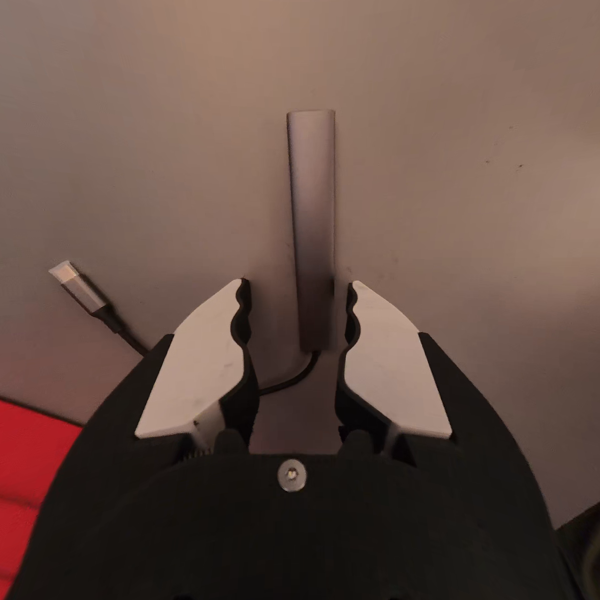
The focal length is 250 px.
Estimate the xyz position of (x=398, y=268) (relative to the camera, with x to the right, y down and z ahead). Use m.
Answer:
(0.057, -0.018, 0.145)

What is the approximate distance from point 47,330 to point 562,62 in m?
0.296

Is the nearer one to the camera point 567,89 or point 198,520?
point 198,520

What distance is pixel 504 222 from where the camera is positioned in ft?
0.448

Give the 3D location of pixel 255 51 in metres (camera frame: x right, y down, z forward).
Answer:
(-0.019, -0.105, 0.106)

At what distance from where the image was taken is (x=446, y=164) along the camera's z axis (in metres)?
0.125

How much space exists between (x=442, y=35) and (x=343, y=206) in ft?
0.254

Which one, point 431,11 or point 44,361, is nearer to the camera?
point 431,11

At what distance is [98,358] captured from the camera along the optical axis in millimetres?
159

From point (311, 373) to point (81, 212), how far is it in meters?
0.157

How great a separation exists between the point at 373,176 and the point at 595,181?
0.116 m

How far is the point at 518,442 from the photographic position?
7.97 inches

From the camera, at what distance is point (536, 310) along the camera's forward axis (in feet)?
0.516

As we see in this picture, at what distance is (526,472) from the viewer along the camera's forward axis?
0.054m

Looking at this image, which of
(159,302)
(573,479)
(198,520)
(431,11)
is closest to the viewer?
(198,520)

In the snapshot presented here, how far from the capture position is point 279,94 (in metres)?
0.112

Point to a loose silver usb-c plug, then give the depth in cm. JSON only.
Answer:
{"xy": [76, 287], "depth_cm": 13.7}

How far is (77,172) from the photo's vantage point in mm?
120
